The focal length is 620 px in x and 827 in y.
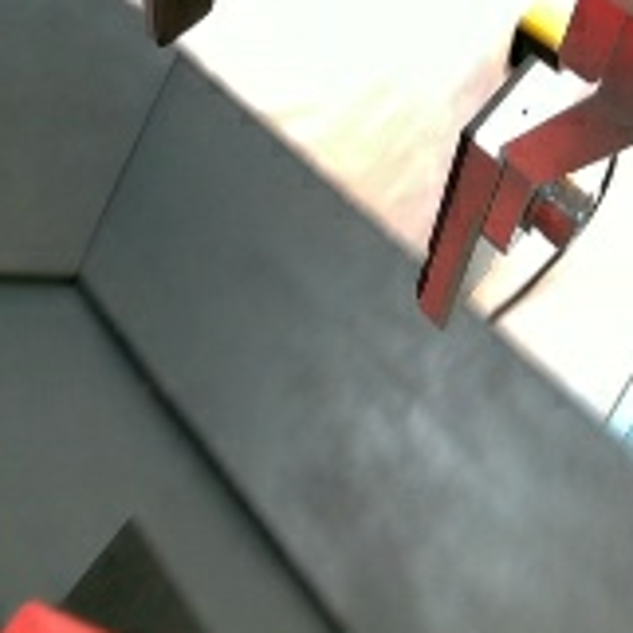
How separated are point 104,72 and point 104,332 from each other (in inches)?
7.05

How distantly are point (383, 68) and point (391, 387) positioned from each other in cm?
26.2

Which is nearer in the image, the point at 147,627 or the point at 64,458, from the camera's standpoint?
the point at 147,627

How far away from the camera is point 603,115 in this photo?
93 mm

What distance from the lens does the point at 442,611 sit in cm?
38.2

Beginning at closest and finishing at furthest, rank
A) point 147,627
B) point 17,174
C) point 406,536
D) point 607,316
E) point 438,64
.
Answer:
1. point 147,627
2. point 406,536
3. point 17,174
4. point 607,316
5. point 438,64

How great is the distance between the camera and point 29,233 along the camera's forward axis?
1.448ft

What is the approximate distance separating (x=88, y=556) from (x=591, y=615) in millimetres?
289

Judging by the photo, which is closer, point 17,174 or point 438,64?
point 17,174

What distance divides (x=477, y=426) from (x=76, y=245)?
0.32 meters

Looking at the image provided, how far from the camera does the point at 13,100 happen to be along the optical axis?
0.43 m

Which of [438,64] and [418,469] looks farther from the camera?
[438,64]

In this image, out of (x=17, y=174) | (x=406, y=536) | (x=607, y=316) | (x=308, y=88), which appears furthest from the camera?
(x=308, y=88)

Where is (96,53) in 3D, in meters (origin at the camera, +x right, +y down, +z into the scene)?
(-0.191, -0.171, 0.508)

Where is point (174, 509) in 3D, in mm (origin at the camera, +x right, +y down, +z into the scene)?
(-87, 88, 375)

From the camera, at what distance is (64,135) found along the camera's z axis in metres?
0.47

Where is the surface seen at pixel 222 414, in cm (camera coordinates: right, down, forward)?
(-6.6, 5.1, 43.0)

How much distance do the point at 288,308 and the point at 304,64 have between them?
24.8 cm

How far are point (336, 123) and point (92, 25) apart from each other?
24.1 centimetres

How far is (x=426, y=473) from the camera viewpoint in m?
0.42

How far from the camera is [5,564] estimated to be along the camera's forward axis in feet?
0.91

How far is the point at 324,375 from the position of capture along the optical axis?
0.45 meters

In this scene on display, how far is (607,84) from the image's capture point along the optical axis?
91mm
